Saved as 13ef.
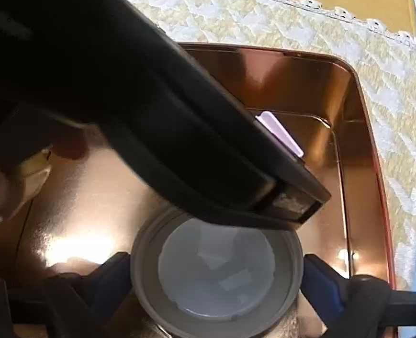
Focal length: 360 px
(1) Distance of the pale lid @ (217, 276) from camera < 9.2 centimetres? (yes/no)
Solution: No
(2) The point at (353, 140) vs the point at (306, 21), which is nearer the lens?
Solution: The point at (353, 140)
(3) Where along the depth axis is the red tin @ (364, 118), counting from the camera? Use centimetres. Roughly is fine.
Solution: 16 centimetres
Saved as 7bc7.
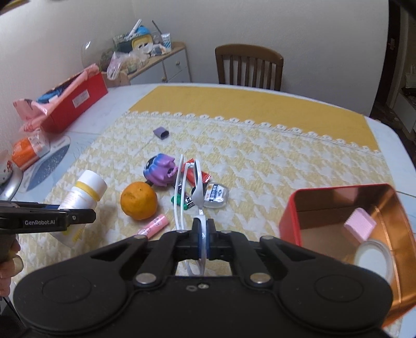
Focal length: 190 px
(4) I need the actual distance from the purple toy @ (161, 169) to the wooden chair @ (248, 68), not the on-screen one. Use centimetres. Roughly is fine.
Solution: 103 centimetres
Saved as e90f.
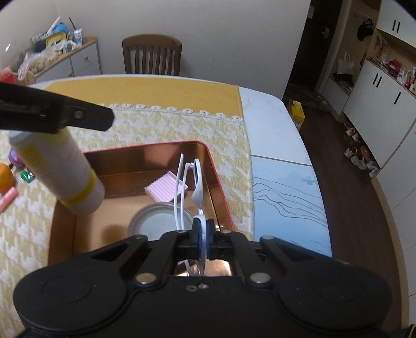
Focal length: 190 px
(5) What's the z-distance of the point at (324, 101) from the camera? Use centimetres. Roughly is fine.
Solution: 216 centimetres
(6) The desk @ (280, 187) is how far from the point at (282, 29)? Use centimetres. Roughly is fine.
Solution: 107 centimetres
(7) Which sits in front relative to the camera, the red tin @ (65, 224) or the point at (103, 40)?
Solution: The red tin @ (65, 224)
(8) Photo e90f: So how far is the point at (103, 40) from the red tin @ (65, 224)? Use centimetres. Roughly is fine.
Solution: 130 centimetres
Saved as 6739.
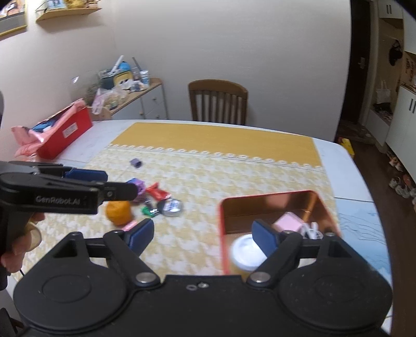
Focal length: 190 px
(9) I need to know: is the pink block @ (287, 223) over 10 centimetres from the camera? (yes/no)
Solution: Yes
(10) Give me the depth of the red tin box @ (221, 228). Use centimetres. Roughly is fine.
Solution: 27 centimetres
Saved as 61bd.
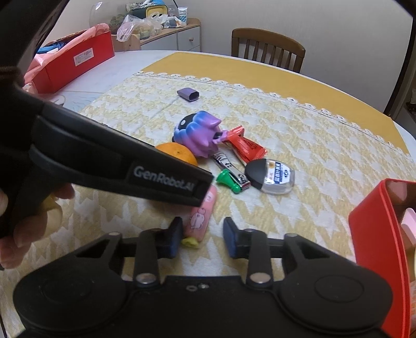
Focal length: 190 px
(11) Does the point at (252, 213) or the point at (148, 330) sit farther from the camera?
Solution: The point at (252, 213)
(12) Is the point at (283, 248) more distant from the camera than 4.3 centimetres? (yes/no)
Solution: Yes
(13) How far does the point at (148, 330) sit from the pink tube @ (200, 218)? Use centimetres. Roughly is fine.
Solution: 12 centimetres
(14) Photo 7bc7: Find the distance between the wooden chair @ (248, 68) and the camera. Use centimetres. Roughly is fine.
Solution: 101 centimetres
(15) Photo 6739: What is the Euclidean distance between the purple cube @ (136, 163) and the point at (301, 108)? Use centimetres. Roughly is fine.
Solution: 113 centimetres
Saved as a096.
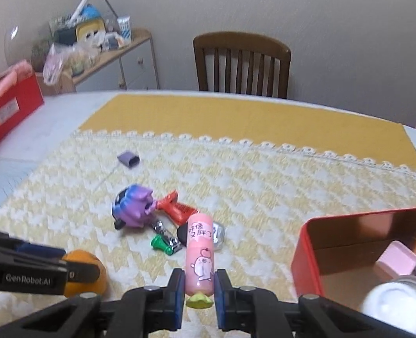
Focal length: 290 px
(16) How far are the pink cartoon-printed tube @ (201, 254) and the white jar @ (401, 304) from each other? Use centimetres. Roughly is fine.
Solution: 22 centimetres
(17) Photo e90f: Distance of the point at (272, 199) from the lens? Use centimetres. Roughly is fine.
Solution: 28 centimetres
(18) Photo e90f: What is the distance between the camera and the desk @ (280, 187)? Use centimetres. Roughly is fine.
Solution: 29 centimetres
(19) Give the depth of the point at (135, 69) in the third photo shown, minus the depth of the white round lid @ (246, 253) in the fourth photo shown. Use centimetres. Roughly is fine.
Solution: 89 centimetres
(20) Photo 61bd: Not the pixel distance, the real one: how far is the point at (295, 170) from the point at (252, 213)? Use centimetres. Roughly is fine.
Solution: 8 centimetres
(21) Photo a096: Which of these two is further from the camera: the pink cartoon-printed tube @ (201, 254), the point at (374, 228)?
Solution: The point at (374, 228)
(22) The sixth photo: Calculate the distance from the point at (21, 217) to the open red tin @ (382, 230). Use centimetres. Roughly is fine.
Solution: 49 centimetres
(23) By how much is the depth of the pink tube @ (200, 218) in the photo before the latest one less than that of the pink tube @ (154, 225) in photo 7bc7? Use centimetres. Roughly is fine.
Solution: 9 centimetres
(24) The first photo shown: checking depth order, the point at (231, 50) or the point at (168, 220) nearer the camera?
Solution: The point at (168, 220)
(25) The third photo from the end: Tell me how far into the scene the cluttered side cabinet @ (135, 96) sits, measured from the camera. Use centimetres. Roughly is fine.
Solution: 100 centimetres
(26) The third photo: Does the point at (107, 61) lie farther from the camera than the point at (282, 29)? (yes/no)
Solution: Yes
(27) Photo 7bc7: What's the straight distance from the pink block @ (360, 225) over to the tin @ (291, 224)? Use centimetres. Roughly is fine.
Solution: 13 centimetres
